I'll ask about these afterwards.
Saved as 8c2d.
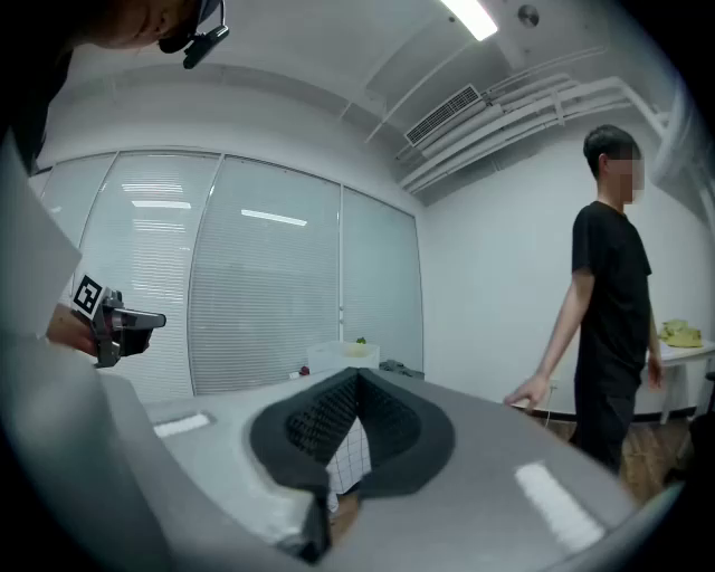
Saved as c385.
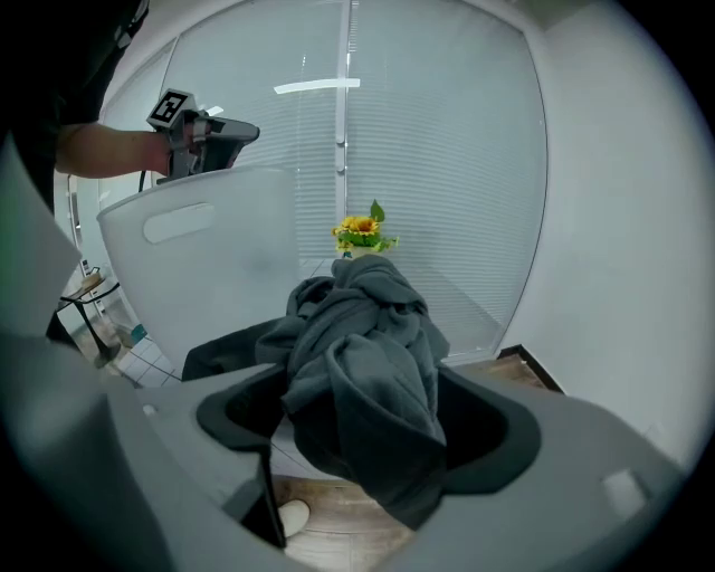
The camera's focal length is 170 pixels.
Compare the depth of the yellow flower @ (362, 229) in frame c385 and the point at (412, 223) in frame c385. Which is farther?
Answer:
It's the point at (412, 223) in frame c385.
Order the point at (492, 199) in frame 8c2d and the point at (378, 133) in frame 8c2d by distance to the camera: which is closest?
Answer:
The point at (492, 199) in frame 8c2d is the nearer one.
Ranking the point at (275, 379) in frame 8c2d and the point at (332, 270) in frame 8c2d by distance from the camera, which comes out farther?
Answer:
The more distant is the point at (332, 270) in frame 8c2d.
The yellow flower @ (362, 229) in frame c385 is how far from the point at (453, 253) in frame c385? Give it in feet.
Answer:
Close to 1.6 ft.
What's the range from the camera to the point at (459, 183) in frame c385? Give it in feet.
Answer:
About 1.9 ft from the camera.
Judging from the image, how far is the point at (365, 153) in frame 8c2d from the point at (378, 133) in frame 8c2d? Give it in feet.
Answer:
About 1.6 ft, straight-line.
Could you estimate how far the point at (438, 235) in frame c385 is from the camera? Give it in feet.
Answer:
It's about 2.3 ft away.
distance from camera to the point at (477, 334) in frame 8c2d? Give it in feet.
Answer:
Maybe 5.2 ft.
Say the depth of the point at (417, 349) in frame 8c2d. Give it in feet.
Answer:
It's roughly 6.1 ft from the lens.
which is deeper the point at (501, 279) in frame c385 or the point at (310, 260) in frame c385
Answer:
The point at (501, 279) in frame c385, it's more distant.
